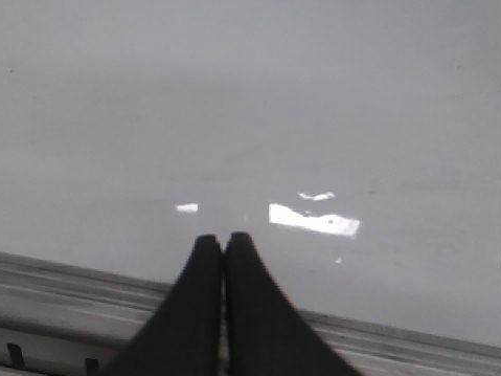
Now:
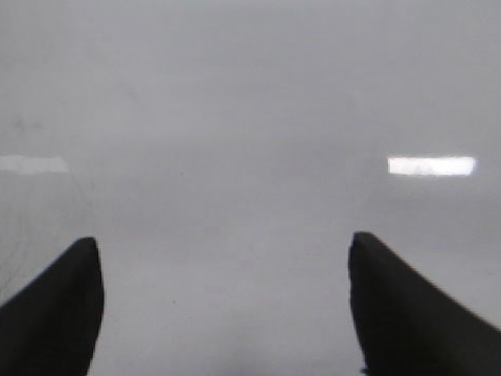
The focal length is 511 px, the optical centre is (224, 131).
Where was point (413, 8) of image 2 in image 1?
out of view
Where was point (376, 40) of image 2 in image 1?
out of view
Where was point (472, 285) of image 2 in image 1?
[433, 87]
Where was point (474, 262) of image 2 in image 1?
[440, 55]
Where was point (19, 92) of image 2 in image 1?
out of view
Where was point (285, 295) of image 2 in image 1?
[180, 80]
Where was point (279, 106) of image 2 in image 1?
out of view
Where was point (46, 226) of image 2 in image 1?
out of view
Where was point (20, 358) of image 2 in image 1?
on the gripper
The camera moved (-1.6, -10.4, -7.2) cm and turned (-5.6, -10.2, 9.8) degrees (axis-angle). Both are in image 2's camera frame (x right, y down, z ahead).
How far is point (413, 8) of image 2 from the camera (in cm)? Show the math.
Match in image 1: out of view, so can't triangulate
Depth ≈ 21.0 cm
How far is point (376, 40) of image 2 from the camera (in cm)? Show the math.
Match in image 1: out of view, so can't triangulate
Depth ≈ 21.3 cm
